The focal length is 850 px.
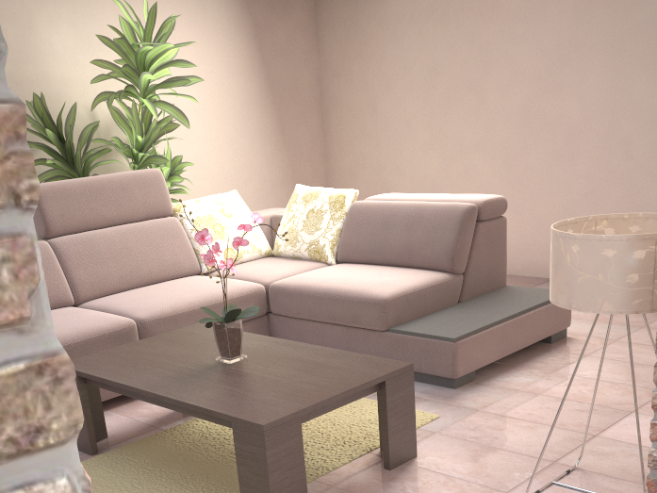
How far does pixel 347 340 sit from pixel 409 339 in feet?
1.25

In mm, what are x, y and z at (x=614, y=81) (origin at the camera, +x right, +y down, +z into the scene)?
(1652, -924, 5301)

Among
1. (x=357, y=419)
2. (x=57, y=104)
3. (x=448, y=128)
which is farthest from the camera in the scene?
(x=448, y=128)

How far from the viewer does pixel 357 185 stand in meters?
6.80

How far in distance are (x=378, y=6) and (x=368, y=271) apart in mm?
2697

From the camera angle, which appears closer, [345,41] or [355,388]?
[355,388]

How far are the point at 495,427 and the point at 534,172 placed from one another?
285 cm

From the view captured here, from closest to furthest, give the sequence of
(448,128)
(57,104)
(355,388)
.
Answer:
(355,388) → (57,104) → (448,128)

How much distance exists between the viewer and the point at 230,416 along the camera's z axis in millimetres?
2537

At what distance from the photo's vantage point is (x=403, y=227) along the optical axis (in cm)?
447

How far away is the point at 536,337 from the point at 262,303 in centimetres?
136

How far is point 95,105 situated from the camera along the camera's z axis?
5113mm

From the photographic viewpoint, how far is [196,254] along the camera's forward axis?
4.76 metres

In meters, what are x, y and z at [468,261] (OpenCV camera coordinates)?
(0.69, 0.08, 4.31)

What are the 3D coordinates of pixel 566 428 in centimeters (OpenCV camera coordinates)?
(89, 67, 314)

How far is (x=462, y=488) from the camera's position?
2.69 m

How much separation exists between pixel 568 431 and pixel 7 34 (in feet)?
12.5

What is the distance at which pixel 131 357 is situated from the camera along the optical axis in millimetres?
3275

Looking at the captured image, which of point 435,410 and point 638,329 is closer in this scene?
point 435,410

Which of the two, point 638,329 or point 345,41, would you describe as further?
point 345,41

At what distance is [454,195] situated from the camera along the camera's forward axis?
15.0ft

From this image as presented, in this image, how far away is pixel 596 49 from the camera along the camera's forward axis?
535cm

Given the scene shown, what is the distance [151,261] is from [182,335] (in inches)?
41.1
